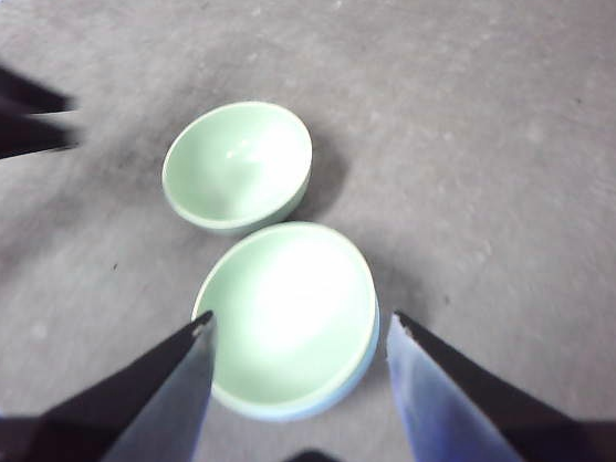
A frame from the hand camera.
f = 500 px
distance between the lone green bowl at x=238, y=163 and the stacked green bowl at x=291, y=317: 0.181 m
the lone green bowl at x=238, y=163 range from camera: 0.496 m
distance from the spot at pixel x=590, y=416 to the spot at pixel x=492, y=269: 0.120 m
Euclidean distance the spot at pixel x=43, y=67 to the spot at pixel x=366, y=105: 0.435 m
